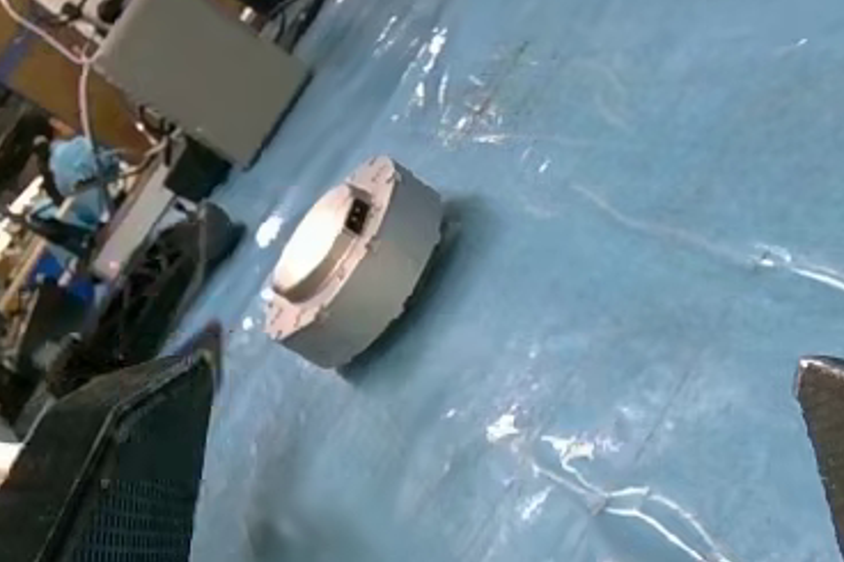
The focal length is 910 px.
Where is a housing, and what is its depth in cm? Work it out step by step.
Location: (349, 262)
Opposite edges: (295, 351), (413, 174)
Size in pixels = sqrt((413 - 295)^2 + (351 - 174)^2) = 213 px
Real size: about 8.2 cm
Depth = focal length * real size / size in pixels = 910 * 8.2 / 213 = 35.0 cm
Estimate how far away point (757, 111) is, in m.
0.237
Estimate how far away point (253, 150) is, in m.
0.808
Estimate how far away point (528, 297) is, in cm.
28.2
